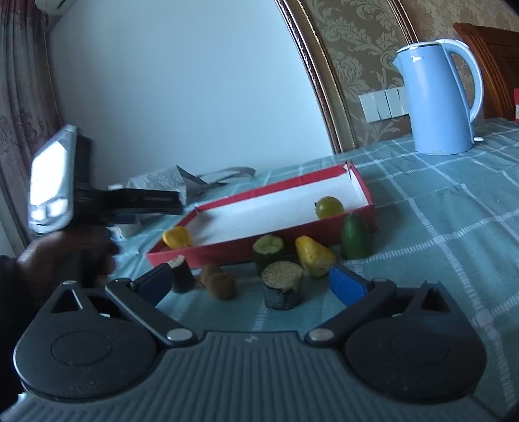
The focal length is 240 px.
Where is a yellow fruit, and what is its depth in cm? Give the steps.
Pixel: (177, 238)
Endpoints: (163, 240), (190, 234)
Span in the image = sqrt((190 - 163)**2 + (240 - 234)**2) = 28 px
Actual span ~ 4.5 cm
Distance = focal length * actual span / span in the image = 240 * 4.5 / 28 = 38.6 cm
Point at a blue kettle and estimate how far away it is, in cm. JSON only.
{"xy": [440, 115], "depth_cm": 33.9}
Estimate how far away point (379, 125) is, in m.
0.65
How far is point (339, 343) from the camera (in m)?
0.06
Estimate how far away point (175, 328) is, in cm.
5.9
